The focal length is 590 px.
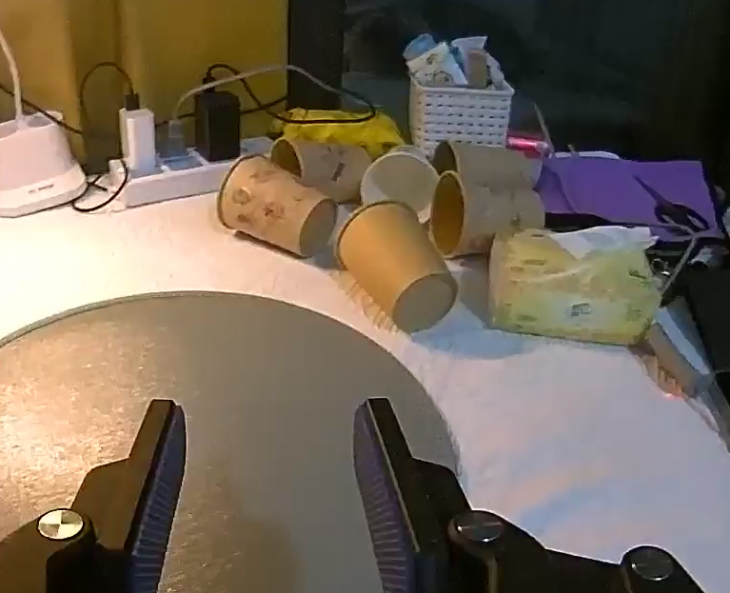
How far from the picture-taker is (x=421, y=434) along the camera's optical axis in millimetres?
327

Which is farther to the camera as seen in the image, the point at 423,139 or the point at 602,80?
the point at 602,80

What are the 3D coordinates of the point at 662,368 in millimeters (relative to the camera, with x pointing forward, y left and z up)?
(377, -214, -53)

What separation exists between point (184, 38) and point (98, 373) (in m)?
0.378

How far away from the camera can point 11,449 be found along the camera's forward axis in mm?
277

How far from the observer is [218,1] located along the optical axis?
529 millimetres

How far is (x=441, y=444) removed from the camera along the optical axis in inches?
12.65

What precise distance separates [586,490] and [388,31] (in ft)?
1.922

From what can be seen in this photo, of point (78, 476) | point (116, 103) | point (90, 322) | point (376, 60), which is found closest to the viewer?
point (78, 476)

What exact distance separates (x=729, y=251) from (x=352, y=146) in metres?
0.385

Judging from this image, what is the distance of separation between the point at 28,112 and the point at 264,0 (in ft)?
0.922

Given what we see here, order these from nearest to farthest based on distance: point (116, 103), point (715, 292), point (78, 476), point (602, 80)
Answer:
point (78, 476) < point (715, 292) < point (116, 103) < point (602, 80)

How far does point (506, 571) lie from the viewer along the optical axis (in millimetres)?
74

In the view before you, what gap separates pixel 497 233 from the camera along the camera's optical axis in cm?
46.1

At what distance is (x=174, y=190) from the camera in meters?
0.558

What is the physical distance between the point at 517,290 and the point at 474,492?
15.2cm

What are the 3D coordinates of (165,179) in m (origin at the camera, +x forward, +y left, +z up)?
(0.549, 0.197, 0.116)

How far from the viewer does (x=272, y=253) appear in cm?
49.0

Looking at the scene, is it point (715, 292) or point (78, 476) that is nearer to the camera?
point (78, 476)

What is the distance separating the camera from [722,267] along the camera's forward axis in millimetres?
469

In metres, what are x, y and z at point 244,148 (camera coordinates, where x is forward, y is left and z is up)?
(0.618, 0.130, 0.163)

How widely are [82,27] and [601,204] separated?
21.83 inches
